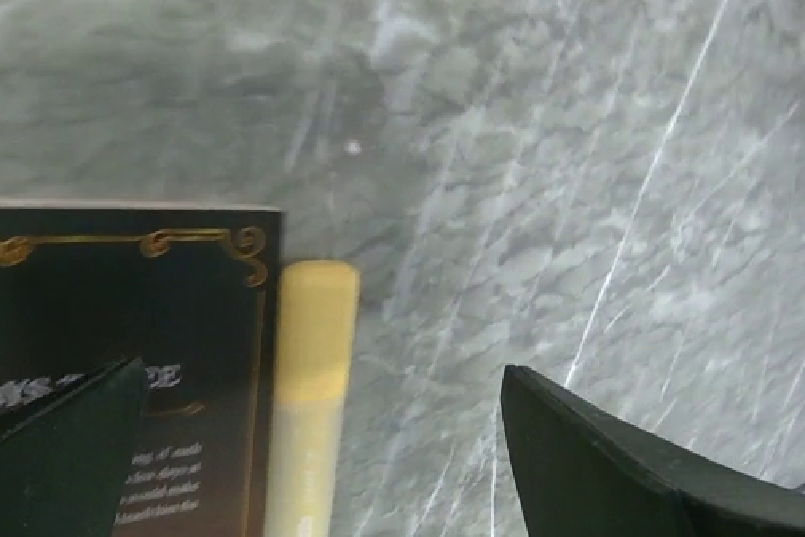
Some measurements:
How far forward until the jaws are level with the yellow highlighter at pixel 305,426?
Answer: roughly 12 millimeters
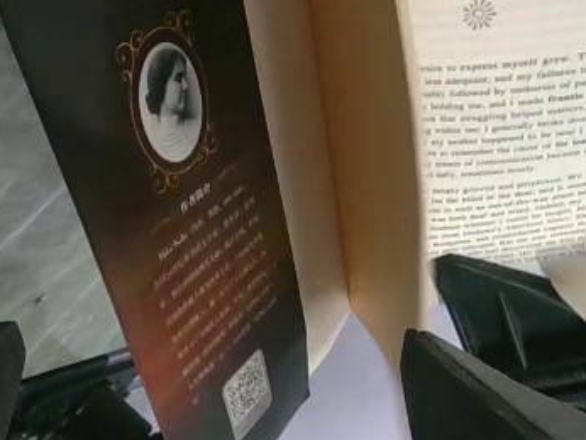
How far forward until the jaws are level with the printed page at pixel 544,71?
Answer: roughly 98 millimeters
